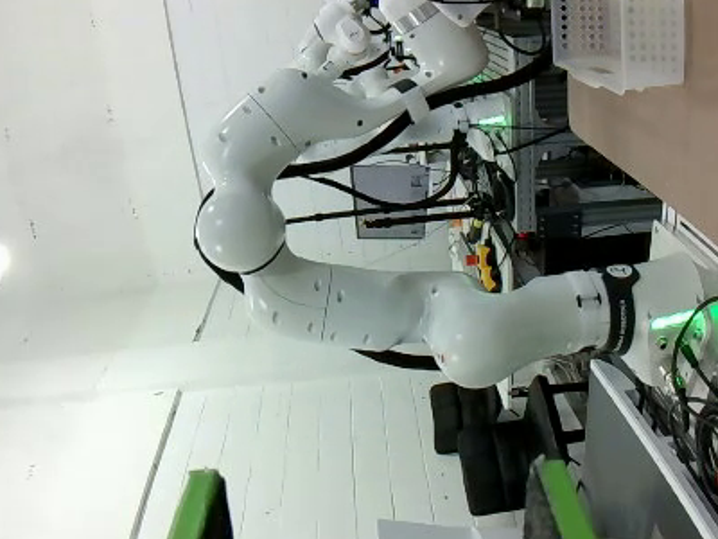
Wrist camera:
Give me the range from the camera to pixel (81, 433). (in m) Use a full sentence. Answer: Relative to the camera, pixel (81, 433) sits at a depth of 3.04 metres.
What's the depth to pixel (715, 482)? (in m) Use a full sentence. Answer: Seen from the camera, pixel (715, 482) lies at a depth of 0.77 metres.
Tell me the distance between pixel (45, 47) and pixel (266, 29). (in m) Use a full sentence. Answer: From pixel (45, 47) to pixel (266, 29) it is 1.33 metres.
